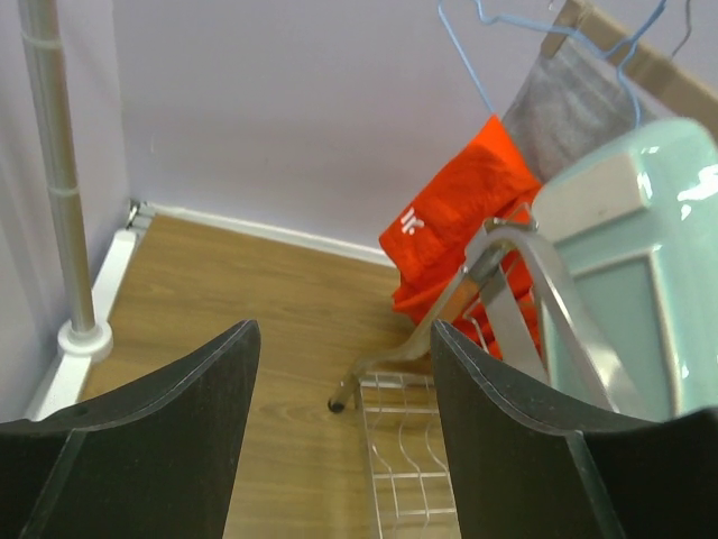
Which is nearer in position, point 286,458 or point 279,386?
point 286,458

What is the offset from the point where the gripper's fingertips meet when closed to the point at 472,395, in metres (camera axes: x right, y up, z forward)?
(0.030, -0.007, -0.055)

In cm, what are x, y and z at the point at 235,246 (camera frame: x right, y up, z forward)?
(-21.3, 4.8, 73.7)

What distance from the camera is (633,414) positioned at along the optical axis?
186 mm

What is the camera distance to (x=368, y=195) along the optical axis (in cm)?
75.7

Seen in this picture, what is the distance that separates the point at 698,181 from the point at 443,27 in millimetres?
433

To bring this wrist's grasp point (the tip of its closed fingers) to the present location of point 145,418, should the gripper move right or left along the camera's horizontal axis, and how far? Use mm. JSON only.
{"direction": "left", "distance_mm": 30}

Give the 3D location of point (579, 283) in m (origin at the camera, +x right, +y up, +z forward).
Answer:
(0.135, -0.005, 0.271)

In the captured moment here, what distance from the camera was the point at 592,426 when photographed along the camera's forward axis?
62 millimetres

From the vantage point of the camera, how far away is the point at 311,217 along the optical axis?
0.788m

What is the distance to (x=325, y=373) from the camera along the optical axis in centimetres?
63.5

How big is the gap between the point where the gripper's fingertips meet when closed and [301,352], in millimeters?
513

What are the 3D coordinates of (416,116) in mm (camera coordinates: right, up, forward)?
(81, 236, 652)

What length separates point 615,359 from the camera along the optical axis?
206 mm

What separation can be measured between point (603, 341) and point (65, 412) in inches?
8.56

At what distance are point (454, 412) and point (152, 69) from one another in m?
0.652

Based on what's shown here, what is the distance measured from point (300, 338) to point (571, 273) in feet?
1.493

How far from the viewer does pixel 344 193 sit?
0.752 metres

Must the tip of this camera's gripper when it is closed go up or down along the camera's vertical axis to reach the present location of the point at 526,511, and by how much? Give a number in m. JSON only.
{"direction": "down", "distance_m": 0.017}

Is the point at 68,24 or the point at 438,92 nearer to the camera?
the point at 68,24

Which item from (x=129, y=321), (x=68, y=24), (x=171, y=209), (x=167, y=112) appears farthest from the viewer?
(x=171, y=209)

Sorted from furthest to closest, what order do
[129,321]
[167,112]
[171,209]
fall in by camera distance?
[171,209], [167,112], [129,321]

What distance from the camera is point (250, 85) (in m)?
0.614

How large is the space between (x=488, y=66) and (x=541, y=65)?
131 millimetres

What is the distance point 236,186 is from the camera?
738 mm

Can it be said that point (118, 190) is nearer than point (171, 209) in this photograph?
Yes

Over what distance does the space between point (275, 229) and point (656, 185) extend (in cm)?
64.0
